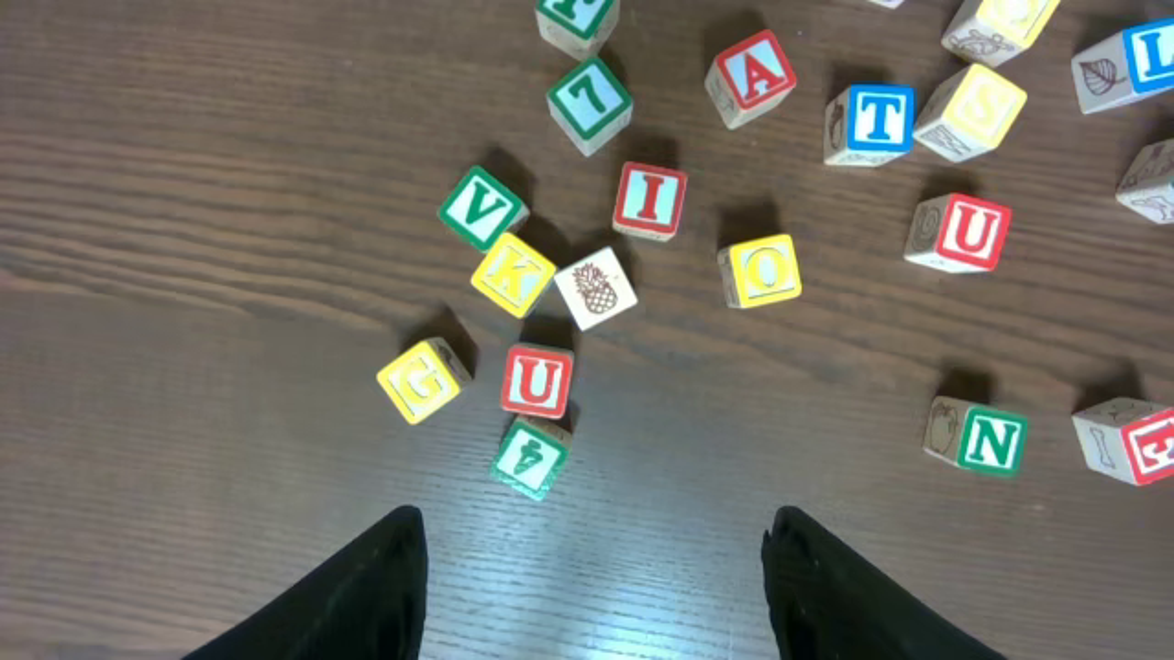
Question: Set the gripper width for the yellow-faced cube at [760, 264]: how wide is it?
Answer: 3.4 centimetres

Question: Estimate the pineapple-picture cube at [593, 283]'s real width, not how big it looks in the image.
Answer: 3.0 centimetres

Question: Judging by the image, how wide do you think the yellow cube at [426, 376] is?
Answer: 3.6 centimetres

